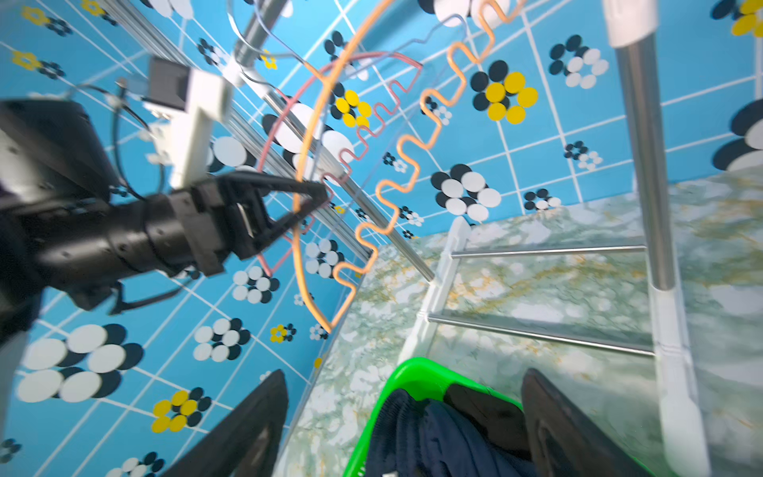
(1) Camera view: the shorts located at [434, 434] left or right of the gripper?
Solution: right
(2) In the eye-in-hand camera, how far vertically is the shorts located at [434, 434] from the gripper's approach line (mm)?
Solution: 265 down
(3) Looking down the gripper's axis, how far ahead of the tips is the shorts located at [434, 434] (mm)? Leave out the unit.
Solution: 128
